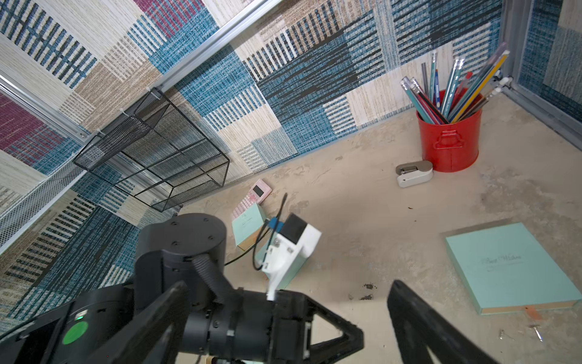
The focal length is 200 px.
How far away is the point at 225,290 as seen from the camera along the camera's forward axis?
18.0cm

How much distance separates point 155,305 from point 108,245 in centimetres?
87.6

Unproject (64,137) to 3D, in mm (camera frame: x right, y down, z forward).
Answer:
(-756, -136, 689)

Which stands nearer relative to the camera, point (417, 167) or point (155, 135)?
point (417, 167)

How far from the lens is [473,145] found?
1.210 feet

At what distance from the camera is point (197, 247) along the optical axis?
0.168 m

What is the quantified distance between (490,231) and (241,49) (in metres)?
0.610

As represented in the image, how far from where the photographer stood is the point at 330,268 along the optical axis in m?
0.418

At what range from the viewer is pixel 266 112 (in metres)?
0.642

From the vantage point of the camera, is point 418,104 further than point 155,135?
No

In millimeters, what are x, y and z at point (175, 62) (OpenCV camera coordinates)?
(-302, -295, 548)

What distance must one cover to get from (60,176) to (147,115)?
306 mm

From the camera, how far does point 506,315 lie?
0.864 ft

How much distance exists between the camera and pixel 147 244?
16.3 cm

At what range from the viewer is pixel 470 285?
27.2 centimetres

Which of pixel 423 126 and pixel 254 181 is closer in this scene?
pixel 423 126

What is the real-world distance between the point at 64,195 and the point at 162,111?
43.1 cm

